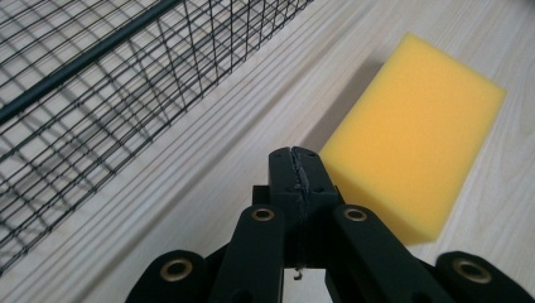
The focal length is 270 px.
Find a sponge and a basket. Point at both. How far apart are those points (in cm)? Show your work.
Sponge: pixel (409, 133), depth ≈ 14.7 cm
Basket: pixel (95, 95), depth ≈ 16.7 cm
Difference across the image ≈ 18.4 cm
Depth difference = 16.7 − 14.7 = 2.0 cm
Total distance = √(difference across the image² + depth difference²) = √(18.4² + 2.0²) = 18.5 cm
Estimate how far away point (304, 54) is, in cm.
19.4
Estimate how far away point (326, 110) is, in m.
0.181
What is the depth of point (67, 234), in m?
0.140
